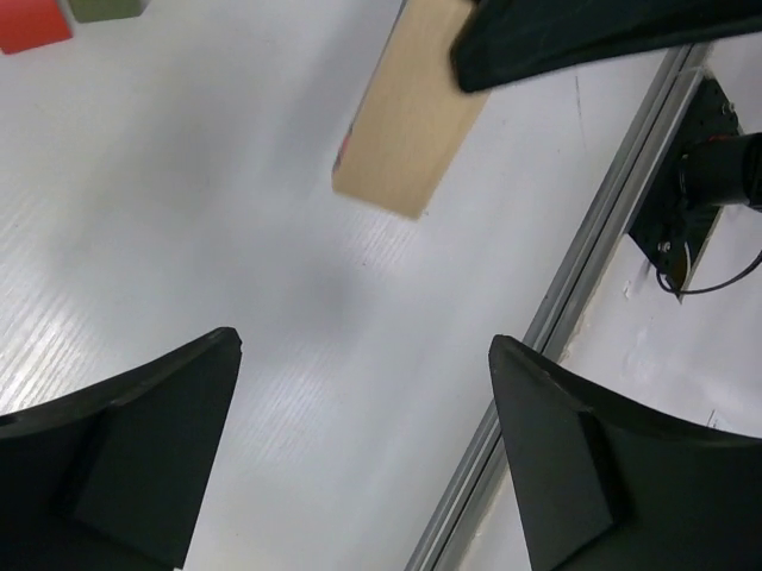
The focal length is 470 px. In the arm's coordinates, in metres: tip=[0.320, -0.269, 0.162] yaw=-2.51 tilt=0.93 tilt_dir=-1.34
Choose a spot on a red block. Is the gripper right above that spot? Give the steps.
Red block: at (30, 23)
Going straight down, the gripper lands at: (256, 304)
Error right in the picture: about -0.105 m
Error up in the picture: about 0.133 m
Picture right, in the arm's axes = (cos(yaw), sin(yaw)) = (cos(-2.51), sin(-2.51)) = (-0.807, -0.590)
Picture up, in the arm's axes = (-sin(yaw), cos(yaw)) = (0.590, -0.807)
Move = error right * picture right + error up * picture up = -0.105 * (-0.807, -0.590) + 0.133 * (0.590, -0.807) = (0.163, -0.045) m
New position = tip + move = (0.320, -0.269) + (0.163, -0.045) = (0.483, -0.314) m
Length of the move = sqrt(0.163^2 + (-0.045)^2) = 0.169 m
Lined up (within 0.02 m)? 0.169 >= 0.02, so no
